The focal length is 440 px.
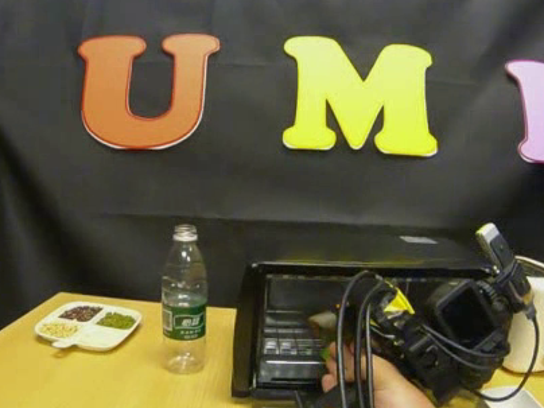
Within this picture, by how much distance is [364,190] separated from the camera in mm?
908

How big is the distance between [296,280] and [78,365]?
320 millimetres

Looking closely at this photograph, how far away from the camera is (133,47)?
850 mm

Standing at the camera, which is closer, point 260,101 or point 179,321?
point 179,321

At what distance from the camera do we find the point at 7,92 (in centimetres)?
79.2

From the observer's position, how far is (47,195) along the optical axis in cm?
83.0

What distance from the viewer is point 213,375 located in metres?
0.52

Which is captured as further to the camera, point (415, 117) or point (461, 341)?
point (415, 117)

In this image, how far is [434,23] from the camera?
90.9 centimetres

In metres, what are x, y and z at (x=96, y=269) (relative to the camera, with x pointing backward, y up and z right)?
(-0.857, -0.158, -0.376)

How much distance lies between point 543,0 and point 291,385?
1.20 m

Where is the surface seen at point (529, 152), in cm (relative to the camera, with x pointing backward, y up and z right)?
(-88.4, 14.8, 61.3)

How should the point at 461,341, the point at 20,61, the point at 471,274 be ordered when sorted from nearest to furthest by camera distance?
the point at 461,341, the point at 471,274, the point at 20,61

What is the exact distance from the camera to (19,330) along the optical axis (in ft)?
1.87

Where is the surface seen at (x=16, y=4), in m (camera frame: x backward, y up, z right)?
(-0.778, 0.552, -0.575)

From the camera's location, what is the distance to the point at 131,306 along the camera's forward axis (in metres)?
0.75

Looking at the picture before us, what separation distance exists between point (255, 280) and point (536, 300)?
15.66 inches

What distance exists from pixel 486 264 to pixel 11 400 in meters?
0.60

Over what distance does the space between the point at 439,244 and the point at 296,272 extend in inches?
10.49

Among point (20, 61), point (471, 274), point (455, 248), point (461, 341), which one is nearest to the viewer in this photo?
point (461, 341)

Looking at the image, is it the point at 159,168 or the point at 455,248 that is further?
the point at 159,168

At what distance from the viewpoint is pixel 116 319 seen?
24.91 inches

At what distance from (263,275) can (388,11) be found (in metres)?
0.82
